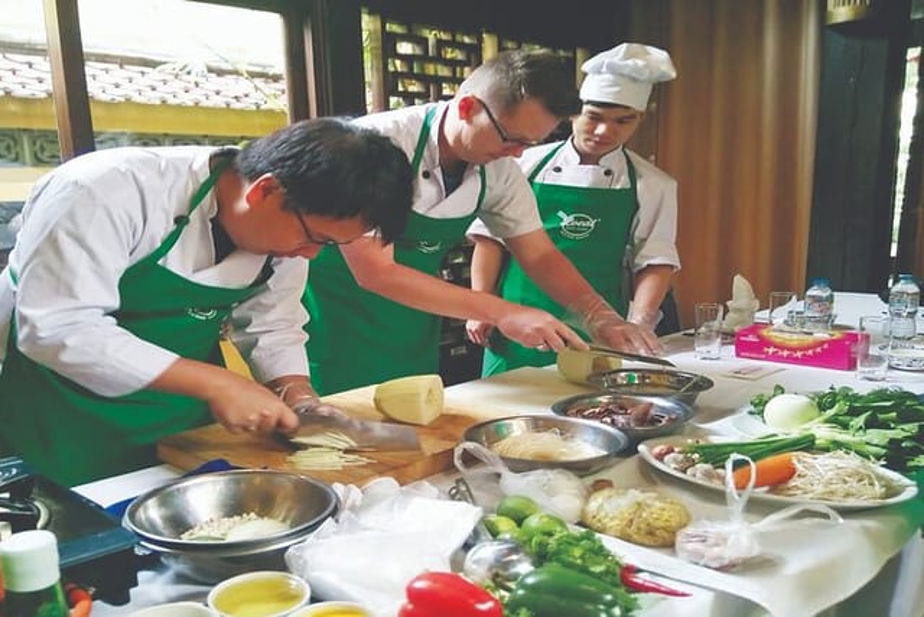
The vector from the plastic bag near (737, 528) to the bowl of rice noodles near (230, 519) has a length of 0.7 metres.
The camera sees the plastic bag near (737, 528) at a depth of 1.6 metres.
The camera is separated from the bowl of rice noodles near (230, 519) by 1.7 metres.
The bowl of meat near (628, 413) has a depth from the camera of 2.1 metres.
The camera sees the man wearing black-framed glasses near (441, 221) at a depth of 2.6 metres.
